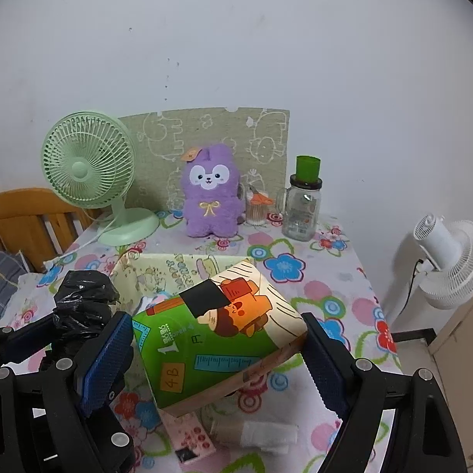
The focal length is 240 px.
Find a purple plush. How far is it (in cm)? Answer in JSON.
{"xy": [212, 191], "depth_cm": 51.6}
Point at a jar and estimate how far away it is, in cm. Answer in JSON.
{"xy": [303, 207], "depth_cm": 47.8}
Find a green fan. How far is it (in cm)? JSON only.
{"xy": [88, 180], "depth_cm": 40.7}
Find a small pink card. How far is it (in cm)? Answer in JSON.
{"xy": [187, 436], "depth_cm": 20.7}
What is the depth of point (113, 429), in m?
0.069
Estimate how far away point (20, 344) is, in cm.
9.5
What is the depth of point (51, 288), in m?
0.426
